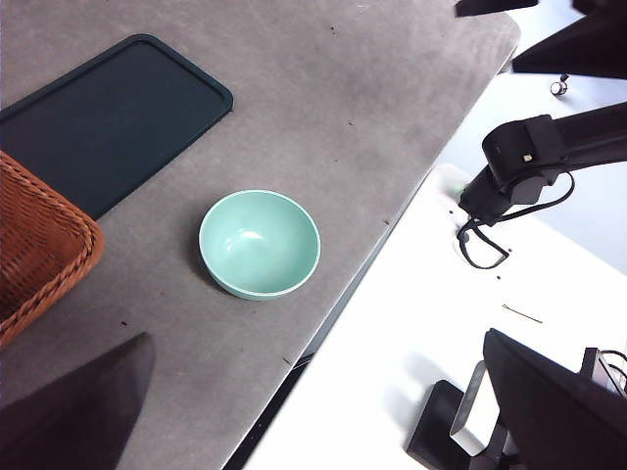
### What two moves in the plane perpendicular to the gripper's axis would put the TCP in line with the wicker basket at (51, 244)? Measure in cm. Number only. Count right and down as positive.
(-25.1, 8.1)

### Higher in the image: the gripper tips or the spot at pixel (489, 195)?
the spot at pixel (489, 195)

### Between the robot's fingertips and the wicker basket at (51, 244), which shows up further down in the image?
the robot's fingertips

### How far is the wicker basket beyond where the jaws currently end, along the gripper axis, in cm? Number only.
28.0

